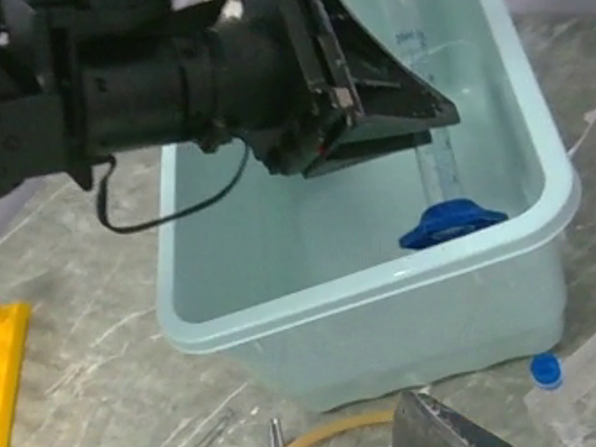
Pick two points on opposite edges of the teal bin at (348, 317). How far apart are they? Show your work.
Actual span ≈ 20.9 cm
Edge pixels: (160, 261), (543, 102)
Span in the image = sqrt((543 - 160)^2 + (261 - 102)^2) = 415 px
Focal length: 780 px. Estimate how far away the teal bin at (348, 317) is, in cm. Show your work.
Distance = focal length * actual span / span in the image = 780 * 20.9 / 415 = 39.3 cm
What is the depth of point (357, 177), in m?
0.596
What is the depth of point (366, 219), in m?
0.569
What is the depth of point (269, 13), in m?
0.374
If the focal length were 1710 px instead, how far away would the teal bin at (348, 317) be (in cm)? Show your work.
Distance = focal length * actual span / span in the image = 1710 * 20.9 / 415 = 86.1 cm
